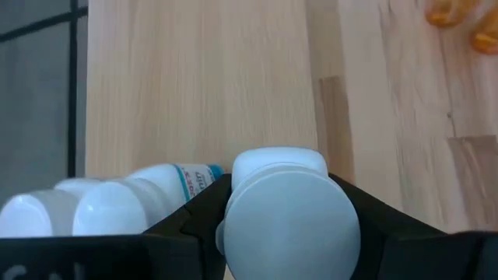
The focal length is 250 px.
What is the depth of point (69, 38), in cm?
159.0
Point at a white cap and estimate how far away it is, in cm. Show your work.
Position in the image: (110, 214)
Endpoints: (76, 209), (143, 206)
Size in pixels = √((143 - 76)² + (209 - 206)²) = 67 px
Actual size ≈ 3.0 cm
Distance = focal length · actual size / size in pixels = 250 · 3.0 / 67 = 11.2 cm
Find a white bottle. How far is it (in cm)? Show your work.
Position in the image: (288, 232)
Endpoints: (226, 213), (355, 213)
Size in pixels = 355 - 226 = 129 px
Actual size ≈ 3.7 cm
Distance = focal length · actual size / size in pixels = 250 · 3.7 / 129 = 7.2 cm
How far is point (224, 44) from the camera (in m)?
0.185
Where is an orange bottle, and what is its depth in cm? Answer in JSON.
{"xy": [447, 12], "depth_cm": 26.2}
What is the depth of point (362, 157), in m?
0.282
